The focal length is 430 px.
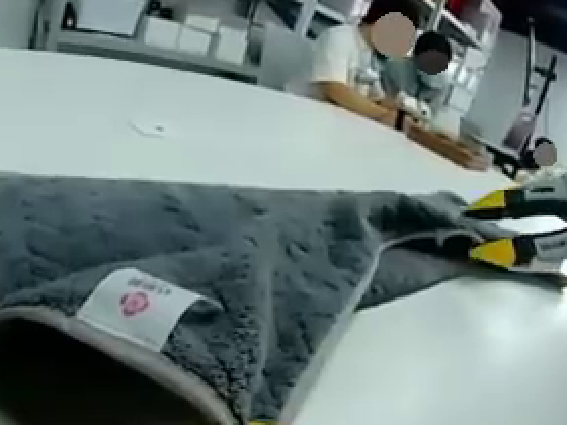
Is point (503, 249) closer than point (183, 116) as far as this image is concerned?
Yes

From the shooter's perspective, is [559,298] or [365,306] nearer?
[365,306]

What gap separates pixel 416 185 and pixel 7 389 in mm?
716

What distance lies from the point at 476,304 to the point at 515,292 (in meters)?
0.113

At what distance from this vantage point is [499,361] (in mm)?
283

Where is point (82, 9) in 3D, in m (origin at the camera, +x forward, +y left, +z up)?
(1.932, 1.034, 1.115)

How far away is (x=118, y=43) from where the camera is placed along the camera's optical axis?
2.078 m

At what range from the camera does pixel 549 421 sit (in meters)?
0.230

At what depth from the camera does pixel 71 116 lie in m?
0.449

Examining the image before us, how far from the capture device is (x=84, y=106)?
50.3 centimetres

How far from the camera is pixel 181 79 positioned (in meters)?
0.958

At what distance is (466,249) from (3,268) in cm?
40.9

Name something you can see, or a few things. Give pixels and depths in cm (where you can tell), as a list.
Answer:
- white label (136, 304): 13.4 cm
- grey towel (217, 270)

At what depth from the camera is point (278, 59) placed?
6.094 feet

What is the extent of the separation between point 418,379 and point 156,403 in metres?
0.155

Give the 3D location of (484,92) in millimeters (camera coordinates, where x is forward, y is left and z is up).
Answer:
(5610, -2968, 1758)

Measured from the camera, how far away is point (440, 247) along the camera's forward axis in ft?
1.363

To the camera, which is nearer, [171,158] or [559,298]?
[171,158]
